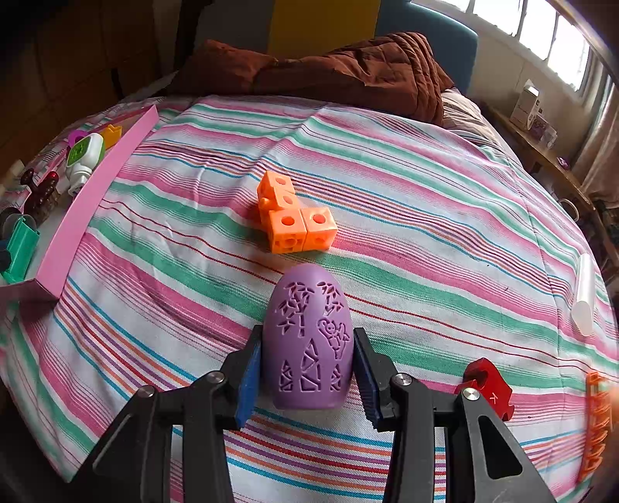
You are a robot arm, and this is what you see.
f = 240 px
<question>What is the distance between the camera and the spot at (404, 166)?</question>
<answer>0.22 m</answer>
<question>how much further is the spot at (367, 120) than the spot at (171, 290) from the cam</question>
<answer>0.14 m</answer>
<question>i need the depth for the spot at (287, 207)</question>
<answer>0.14 m</answer>
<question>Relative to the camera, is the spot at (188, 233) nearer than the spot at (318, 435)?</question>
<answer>Nope</answer>
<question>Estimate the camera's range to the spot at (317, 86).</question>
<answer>0.28 m</answer>
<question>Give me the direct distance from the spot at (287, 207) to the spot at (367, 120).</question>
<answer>0.22 m</answer>
